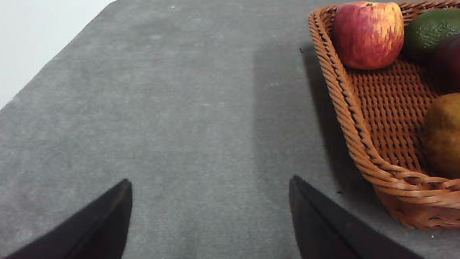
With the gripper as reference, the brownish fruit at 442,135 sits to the right.
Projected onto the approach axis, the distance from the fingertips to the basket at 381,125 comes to eighteen centimetres.
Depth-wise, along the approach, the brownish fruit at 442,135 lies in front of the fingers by twelve centimetres.
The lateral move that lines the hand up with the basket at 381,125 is fourteen centimetres to the right.
